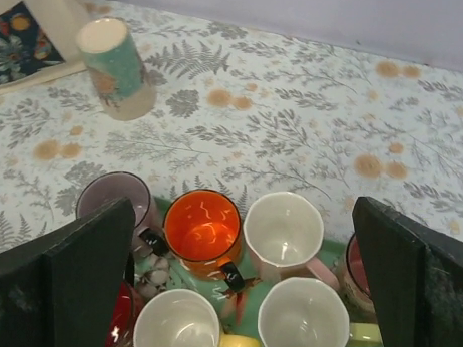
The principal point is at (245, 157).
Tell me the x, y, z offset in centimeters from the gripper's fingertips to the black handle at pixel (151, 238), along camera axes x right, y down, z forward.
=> -10.5, 7.2, 29.7
